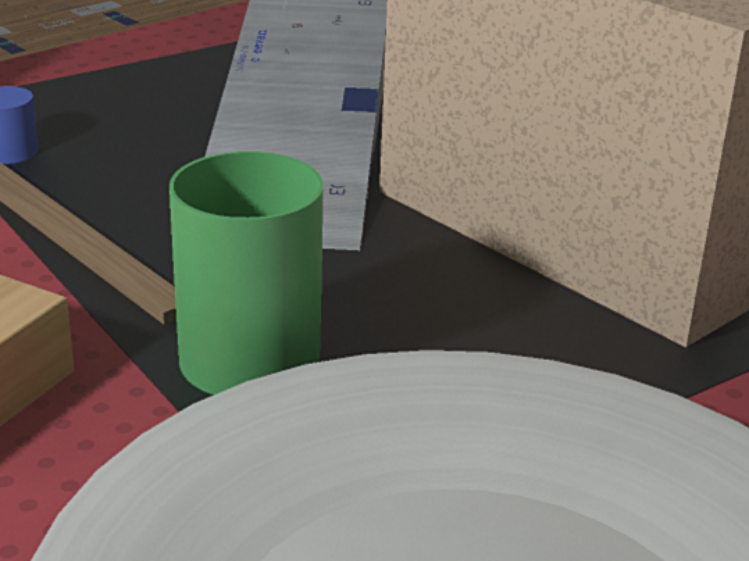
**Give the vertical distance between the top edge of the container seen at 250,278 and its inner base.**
0.065 m

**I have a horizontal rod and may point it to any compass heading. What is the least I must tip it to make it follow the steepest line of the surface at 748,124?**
90 degrees

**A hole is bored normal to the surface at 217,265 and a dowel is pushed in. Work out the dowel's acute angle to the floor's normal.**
90 degrees

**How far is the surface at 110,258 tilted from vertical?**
90 degrees

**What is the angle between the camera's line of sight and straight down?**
60 degrees

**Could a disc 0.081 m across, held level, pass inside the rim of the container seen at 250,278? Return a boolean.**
False

